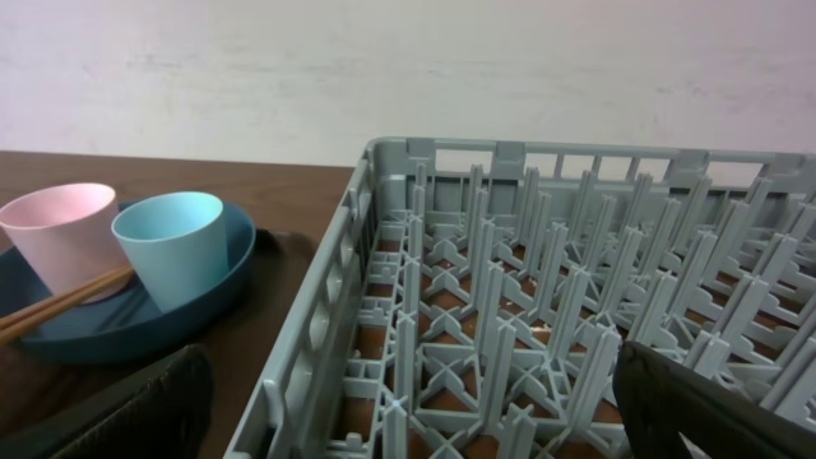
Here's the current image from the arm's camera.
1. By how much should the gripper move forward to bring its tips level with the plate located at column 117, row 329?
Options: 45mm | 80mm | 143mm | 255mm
143mm
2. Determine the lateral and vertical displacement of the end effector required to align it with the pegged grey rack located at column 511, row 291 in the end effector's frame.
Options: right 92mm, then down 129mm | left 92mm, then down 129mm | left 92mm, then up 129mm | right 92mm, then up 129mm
right 92mm, then down 129mm
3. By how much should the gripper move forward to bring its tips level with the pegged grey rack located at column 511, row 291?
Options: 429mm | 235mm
235mm
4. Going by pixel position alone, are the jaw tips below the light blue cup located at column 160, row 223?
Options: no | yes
yes
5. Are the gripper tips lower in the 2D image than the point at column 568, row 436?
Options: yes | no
no
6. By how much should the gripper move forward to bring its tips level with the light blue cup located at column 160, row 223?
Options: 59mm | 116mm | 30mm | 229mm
229mm
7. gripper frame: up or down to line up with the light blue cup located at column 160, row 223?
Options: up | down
down
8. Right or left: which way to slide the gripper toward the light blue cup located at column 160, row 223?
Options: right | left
left
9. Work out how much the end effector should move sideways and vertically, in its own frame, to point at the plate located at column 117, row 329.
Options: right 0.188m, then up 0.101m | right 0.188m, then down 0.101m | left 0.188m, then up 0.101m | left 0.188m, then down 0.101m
left 0.188m, then down 0.101m
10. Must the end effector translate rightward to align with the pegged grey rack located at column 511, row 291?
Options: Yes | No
Yes
